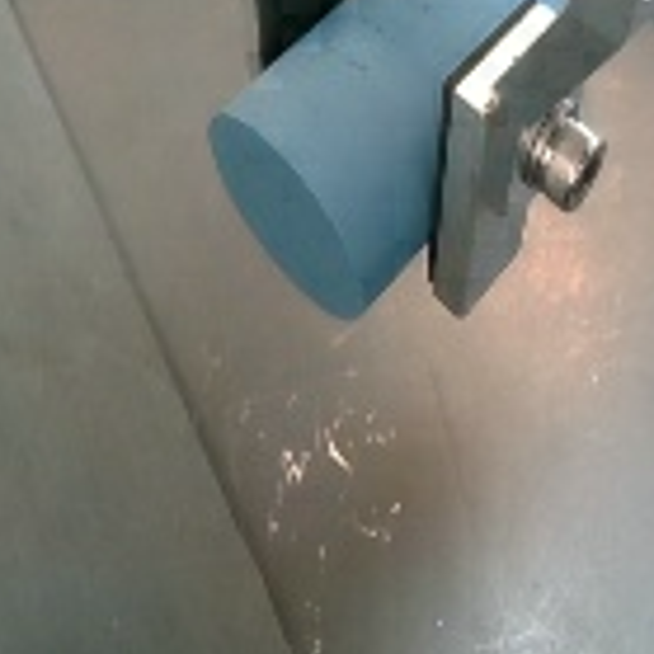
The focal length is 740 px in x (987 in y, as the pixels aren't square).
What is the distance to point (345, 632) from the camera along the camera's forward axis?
224mm

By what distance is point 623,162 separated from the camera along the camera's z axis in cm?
31.1

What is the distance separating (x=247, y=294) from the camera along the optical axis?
287mm

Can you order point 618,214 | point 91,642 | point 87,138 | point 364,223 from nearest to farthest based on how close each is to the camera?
point 364,223
point 91,642
point 618,214
point 87,138

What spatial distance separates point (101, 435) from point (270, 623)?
64 mm

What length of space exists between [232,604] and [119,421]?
5.5 centimetres

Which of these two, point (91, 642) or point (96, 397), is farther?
point (96, 397)

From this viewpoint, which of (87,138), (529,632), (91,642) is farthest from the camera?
(87,138)

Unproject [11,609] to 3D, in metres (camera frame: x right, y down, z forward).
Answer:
(-0.070, 0.047, 0.165)

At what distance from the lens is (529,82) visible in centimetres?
11.0

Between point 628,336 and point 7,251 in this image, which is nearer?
point 7,251

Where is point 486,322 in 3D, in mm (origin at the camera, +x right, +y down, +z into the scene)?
(60, -1, 275)

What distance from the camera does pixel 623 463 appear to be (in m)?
0.24

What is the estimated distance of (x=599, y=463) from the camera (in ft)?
0.81

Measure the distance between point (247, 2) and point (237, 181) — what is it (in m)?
0.03

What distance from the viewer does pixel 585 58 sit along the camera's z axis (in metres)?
0.11

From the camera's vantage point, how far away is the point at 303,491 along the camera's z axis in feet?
0.81

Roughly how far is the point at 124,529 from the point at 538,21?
145 millimetres

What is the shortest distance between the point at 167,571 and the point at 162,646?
0.063 feet

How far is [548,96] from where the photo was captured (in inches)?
4.45

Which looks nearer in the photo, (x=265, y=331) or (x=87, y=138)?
(x=265, y=331)

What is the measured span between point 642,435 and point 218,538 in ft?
0.48

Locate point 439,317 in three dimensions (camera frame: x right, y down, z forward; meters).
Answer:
(0.043, -0.003, 0.278)
